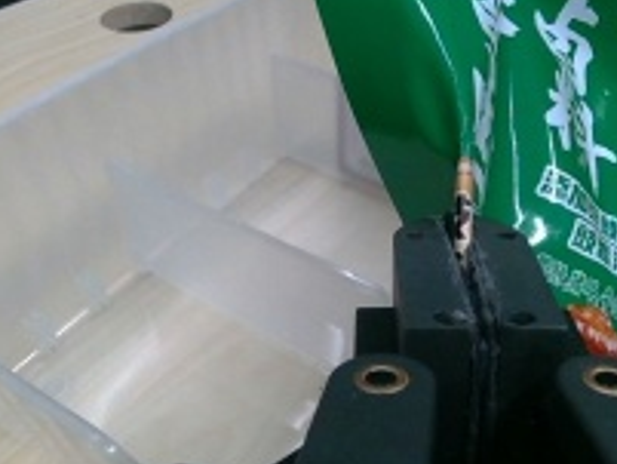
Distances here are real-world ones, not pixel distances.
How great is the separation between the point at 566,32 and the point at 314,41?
7.94 inches

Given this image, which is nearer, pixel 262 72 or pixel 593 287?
pixel 593 287

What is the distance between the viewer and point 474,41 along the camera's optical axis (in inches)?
5.28

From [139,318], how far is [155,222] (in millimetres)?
43

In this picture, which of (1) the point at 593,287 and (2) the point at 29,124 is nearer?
(1) the point at 593,287

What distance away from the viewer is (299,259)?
0.221m

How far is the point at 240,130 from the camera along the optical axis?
1.082 ft

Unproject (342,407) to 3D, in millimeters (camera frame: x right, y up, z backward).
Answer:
(4, -17, -67)

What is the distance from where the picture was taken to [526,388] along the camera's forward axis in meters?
0.078

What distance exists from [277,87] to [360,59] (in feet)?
0.651

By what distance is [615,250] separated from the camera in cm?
15.2

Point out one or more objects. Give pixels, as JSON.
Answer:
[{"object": "clear divided tray", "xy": [53, 244]}]

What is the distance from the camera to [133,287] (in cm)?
29.7

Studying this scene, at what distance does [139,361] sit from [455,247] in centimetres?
19.5

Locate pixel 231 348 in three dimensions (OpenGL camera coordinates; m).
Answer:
(-0.030, -0.047, -0.272)

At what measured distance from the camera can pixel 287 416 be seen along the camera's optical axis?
0.816ft

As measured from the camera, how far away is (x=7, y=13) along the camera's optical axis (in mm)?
501

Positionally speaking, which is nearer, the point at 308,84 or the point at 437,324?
the point at 437,324
